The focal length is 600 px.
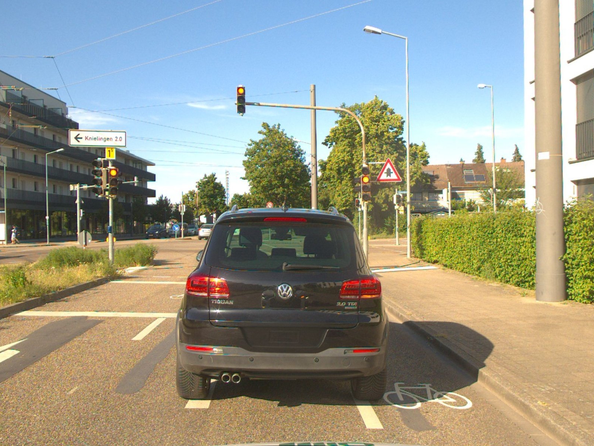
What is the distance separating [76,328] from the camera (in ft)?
28.9

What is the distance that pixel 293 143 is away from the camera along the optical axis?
2621 inches

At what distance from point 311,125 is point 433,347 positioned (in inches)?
1768

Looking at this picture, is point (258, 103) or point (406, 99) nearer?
point (258, 103)

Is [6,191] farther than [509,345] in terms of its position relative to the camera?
Yes

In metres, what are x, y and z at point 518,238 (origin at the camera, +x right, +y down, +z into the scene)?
(4.86, 0.32, 13.20)

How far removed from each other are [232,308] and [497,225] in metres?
11.0

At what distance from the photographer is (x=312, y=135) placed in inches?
2035

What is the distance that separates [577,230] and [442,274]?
6.21m

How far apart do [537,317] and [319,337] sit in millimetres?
5540

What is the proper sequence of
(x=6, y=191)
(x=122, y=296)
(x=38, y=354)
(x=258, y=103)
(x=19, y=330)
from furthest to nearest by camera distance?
(x=6, y=191)
(x=258, y=103)
(x=122, y=296)
(x=19, y=330)
(x=38, y=354)

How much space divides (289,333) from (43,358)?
369 cm

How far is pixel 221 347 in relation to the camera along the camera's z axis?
4.76 m

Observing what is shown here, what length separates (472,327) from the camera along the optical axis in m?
8.40

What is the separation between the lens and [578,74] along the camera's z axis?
17342 millimetres

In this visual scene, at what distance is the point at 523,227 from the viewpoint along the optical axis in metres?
12.8

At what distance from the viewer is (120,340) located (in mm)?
7905

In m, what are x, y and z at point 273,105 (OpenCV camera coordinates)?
(-0.76, -3.66, 19.56)

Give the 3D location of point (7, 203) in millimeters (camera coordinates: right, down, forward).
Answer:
(-26813, -1684, 55438)

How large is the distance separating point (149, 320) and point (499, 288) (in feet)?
24.7

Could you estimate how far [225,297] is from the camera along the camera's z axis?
4.69m

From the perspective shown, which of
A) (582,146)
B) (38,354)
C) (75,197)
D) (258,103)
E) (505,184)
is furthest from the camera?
(75,197)

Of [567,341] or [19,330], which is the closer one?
[567,341]
